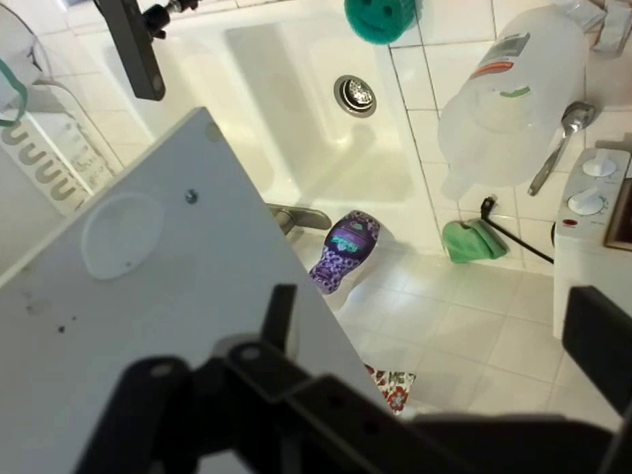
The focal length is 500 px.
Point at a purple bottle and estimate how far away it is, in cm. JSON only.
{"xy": [352, 238], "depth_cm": 108.3}
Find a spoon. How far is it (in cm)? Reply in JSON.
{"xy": [580, 113], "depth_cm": 68.1}
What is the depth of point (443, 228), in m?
1.029
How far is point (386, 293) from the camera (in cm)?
107.8
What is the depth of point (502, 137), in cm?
63.8
